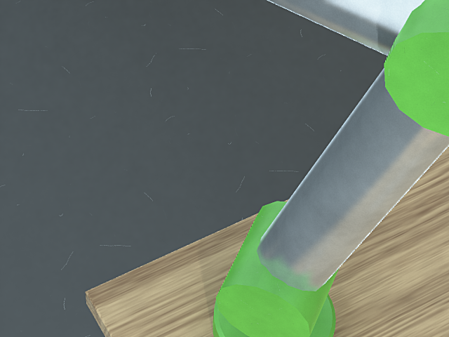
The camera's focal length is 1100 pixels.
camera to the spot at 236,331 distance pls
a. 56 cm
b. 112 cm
b.
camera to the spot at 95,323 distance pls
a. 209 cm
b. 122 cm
a.
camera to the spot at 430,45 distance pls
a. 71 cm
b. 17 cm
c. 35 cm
a.
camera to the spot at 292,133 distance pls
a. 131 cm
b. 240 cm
b.
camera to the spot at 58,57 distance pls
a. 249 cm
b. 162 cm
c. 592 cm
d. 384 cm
a.
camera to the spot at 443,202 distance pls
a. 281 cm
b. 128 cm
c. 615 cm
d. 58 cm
b.
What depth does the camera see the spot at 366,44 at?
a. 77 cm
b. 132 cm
a.
